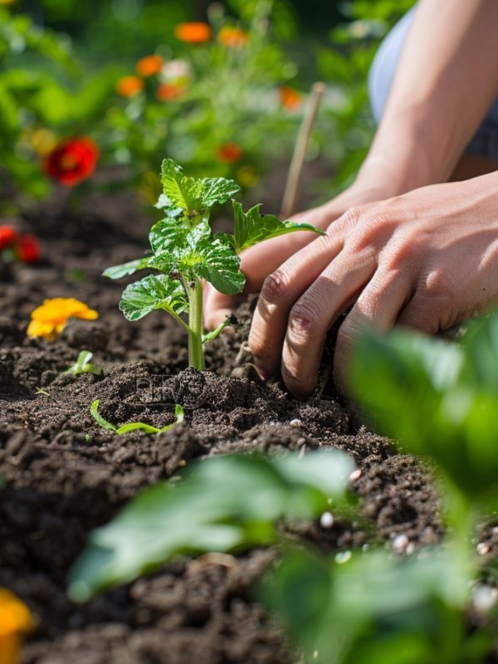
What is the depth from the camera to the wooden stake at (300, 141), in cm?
114.2
